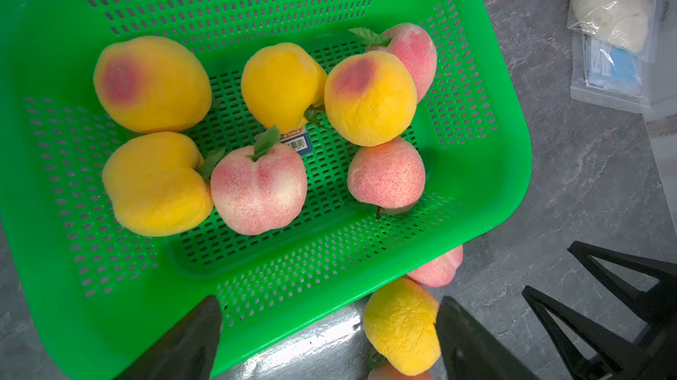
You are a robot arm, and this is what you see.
Taking the pink-red toy peach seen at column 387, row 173 as the fixed target, in which direction, right or left, must the basket seen at column 112, row 285 travel within the frame? Answer: right
Which way does the basket seen at column 112, row 285 have to go in the picture to reach the pink-red toy peach? Up or down? Answer: up
